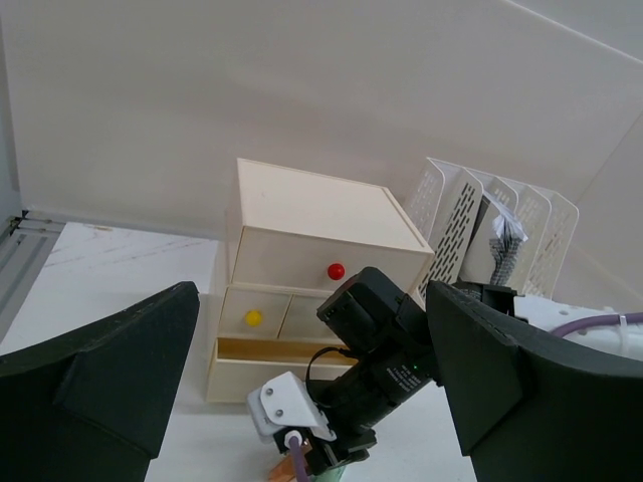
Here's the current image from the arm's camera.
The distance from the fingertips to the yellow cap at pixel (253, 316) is 32 centimetres.
